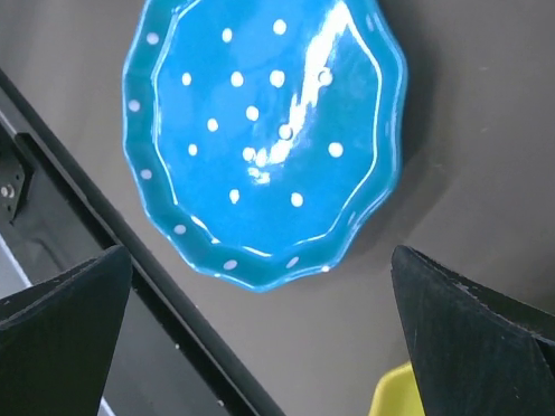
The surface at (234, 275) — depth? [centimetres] 25.6 cm
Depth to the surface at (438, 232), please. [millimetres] 209 mm
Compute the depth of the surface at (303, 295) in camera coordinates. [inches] 10.2 in
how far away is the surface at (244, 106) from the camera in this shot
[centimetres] 25.4 cm
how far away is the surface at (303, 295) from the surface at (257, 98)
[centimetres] 11.7 cm
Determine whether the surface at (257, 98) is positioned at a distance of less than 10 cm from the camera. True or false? false
